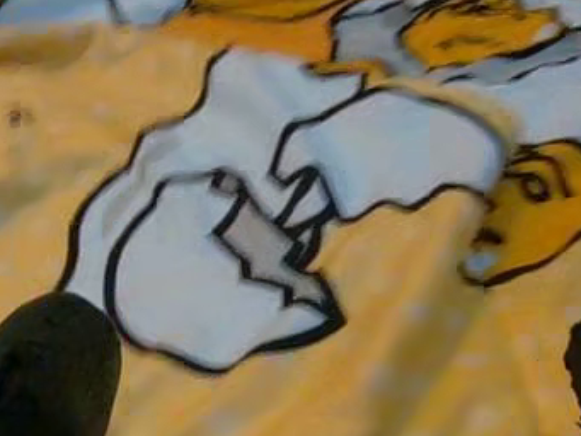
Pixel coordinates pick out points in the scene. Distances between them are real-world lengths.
1. The spot at pixel (183, 423) is how far from the spot at pixel (293, 275)? Tell me briefly.
It's about 77 mm.
2. The spot at pixel (338, 97) is how far from the spot at pixel (510, 99)? Tell me briefly.
It's about 104 mm.
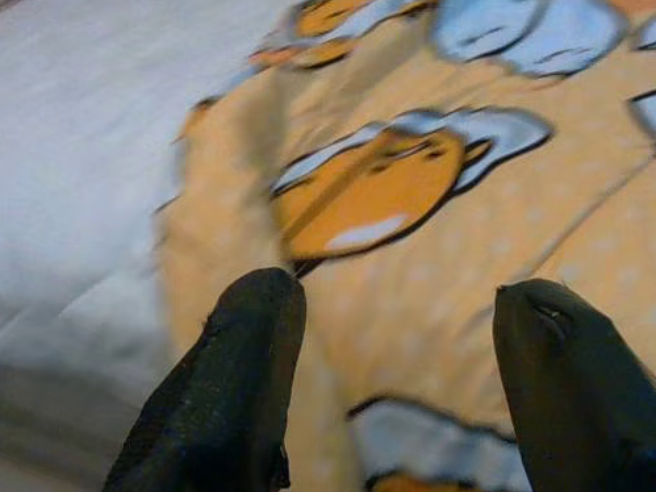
3. The spot at pixel (384, 59) is how far from the spot at pixel (505, 147)? Tell me briefly.
It's about 164 mm.
4. The spot at pixel (251, 224) is how far from the spot at pixel (368, 334)? Tell me briefly.
It's about 102 mm.
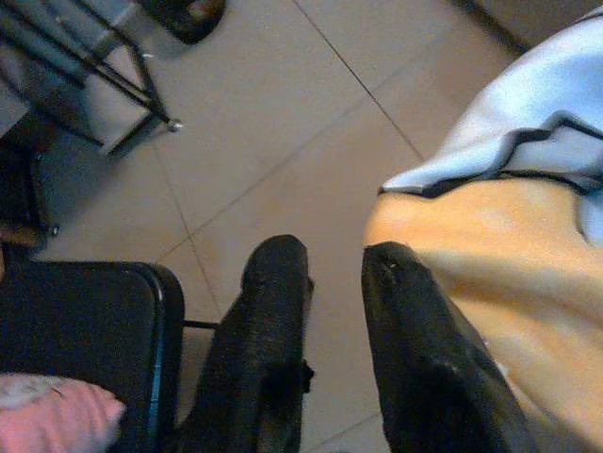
5. The spot at pixel (382, 201) is how far from the spot at pixel (502, 206)? Tell me briefly.
It's about 38 mm.
6. The spot at pixel (431, 324) is how far from the spot at pixel (425, 43)? Tell me briefly.
It's about 956 mm.
